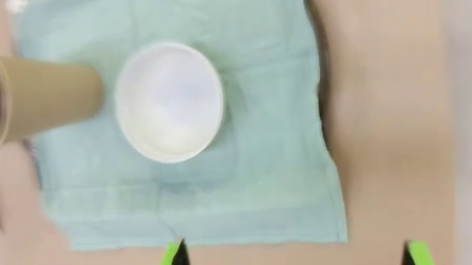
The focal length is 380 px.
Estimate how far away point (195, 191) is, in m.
0.410
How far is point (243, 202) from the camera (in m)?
0.395
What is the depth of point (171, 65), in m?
0.379
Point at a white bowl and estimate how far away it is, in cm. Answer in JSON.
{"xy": [170, 101], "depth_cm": 39.2}
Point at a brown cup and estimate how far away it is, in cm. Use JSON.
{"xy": [19, 97], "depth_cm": 27.2}
